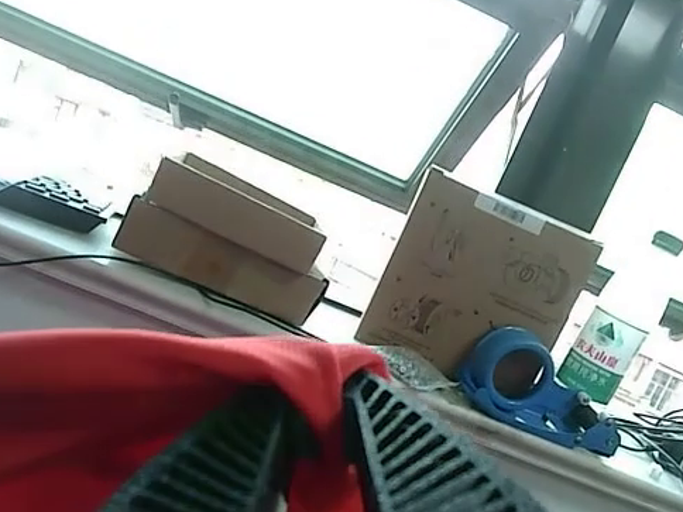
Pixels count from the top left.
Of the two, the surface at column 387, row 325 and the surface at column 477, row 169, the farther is the surface at column 477, row 169.
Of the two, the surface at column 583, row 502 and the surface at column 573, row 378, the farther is the surface at column 573, row 378.
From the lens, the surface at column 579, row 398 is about 670 mm away.
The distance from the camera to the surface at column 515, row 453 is 614 mm.
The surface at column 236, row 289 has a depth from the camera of 612 mm.
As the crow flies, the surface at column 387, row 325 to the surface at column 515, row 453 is 187 mm.
